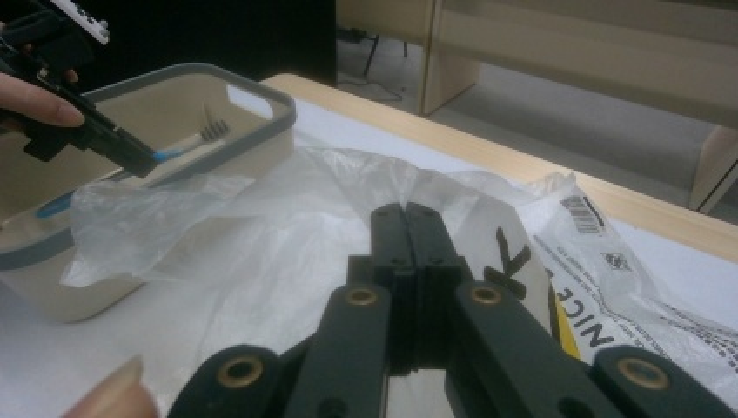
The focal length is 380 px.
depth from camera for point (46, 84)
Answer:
approx. 10.8 in
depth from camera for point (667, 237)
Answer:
approx. 15.5 in
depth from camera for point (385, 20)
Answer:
approx. 71.2 in
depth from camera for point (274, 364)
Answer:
approx. 2.2 in
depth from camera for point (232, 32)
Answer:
approx. 42.5 in
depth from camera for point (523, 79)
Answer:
approx. 93.8 in
